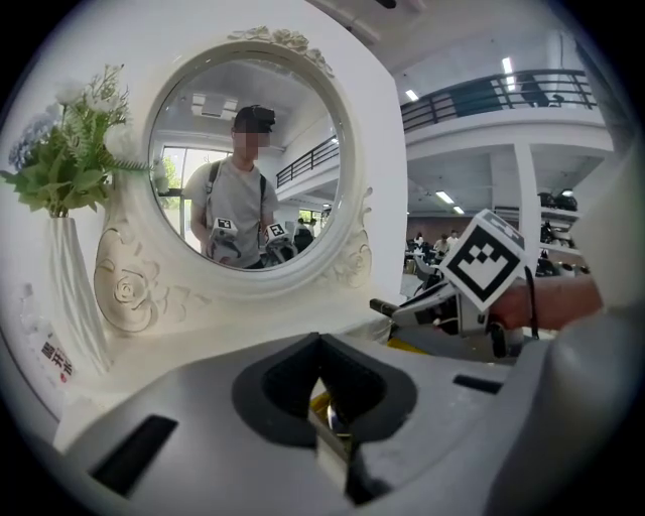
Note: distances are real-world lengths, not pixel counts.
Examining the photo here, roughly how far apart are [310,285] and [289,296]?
0.06m

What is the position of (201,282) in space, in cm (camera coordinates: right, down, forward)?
(-19.9, 4.1, 21.4)

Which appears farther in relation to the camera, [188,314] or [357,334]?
[357,334]

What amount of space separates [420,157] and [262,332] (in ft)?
10.46

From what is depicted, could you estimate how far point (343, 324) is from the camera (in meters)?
0.29

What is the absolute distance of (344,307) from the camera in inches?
14.31

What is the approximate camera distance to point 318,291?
379 mm

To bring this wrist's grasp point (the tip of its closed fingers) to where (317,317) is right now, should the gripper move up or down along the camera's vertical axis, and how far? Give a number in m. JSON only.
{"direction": "down", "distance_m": 0.076}

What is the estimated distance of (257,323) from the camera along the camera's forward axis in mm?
280

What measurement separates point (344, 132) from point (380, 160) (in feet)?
0.57

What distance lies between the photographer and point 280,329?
0.26 metres

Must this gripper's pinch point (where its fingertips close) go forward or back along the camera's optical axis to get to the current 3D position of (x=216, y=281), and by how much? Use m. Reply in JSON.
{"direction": "forward", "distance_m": 0.119}

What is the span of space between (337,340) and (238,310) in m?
0.25

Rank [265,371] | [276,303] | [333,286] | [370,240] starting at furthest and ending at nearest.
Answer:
[370,240]
[333,286]
[276,303]
[265,371]

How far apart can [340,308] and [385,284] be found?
1.013 feet

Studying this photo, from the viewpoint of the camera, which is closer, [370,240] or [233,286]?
[233,286]

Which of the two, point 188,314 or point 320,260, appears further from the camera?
point 320,260

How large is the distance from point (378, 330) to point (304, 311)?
0.20 meters

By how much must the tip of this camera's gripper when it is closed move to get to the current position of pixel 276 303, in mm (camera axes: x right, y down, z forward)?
(-102, 46, 204)

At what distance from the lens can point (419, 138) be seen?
1.90 meters

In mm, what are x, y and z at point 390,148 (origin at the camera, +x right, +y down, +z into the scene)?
(286, -448, 512)

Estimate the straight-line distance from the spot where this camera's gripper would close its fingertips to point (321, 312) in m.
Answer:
0.24

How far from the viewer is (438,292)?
16.6 cm

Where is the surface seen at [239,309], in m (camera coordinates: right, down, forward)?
(-0.158, 0.102, 0.269)

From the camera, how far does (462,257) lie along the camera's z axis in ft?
0.38

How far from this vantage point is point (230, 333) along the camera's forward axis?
239 millimetres

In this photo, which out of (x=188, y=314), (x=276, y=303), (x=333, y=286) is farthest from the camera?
(x=333, y=286)
